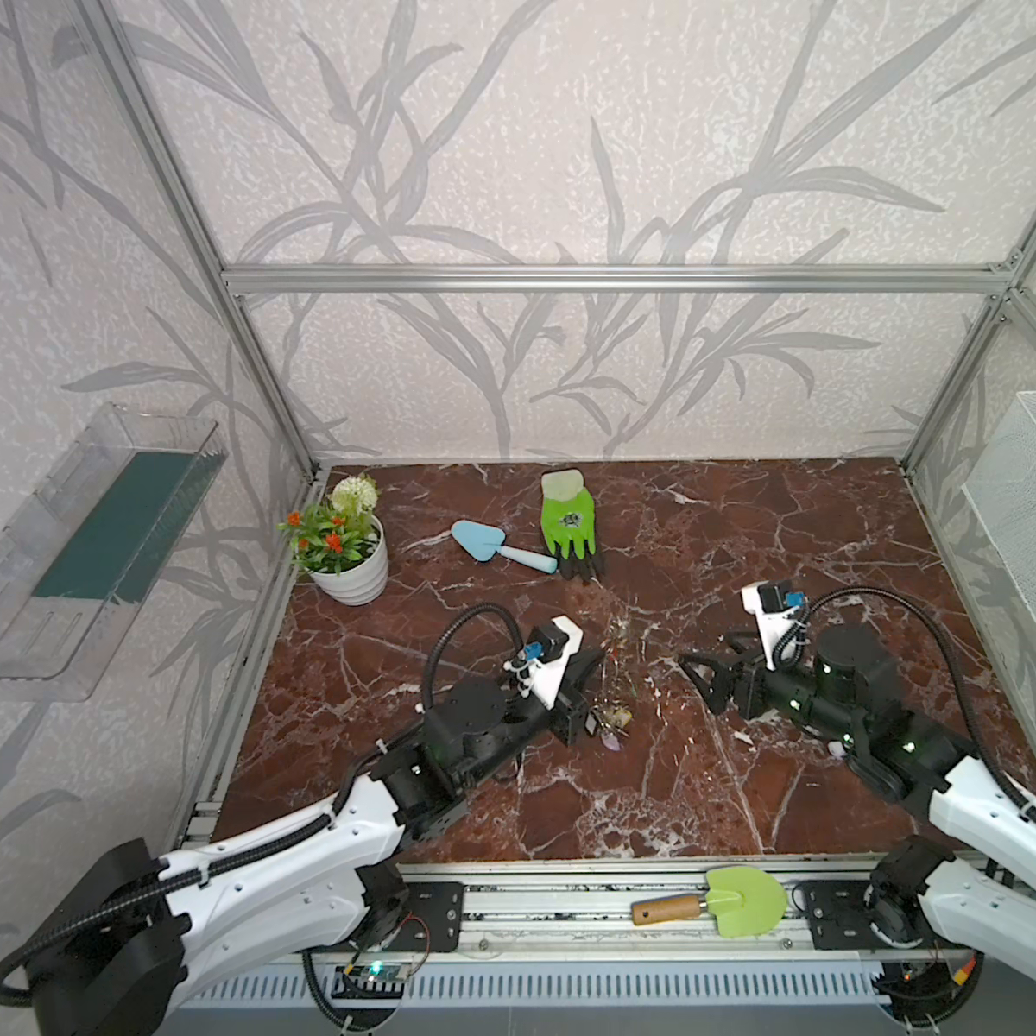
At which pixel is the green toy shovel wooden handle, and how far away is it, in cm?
(748, 892), 76.1 cm
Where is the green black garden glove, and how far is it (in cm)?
(568, 506), 115.3 cm
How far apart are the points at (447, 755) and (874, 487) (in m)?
0.965
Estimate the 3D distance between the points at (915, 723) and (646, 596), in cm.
49.9
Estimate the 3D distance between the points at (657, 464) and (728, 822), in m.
0.646
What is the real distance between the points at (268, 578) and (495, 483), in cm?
43.4
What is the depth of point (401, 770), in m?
0.601
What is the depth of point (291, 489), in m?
1.230
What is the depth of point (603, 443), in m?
1.245
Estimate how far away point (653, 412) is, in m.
1.186
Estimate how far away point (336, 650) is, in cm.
97.9
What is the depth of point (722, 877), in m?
0.787
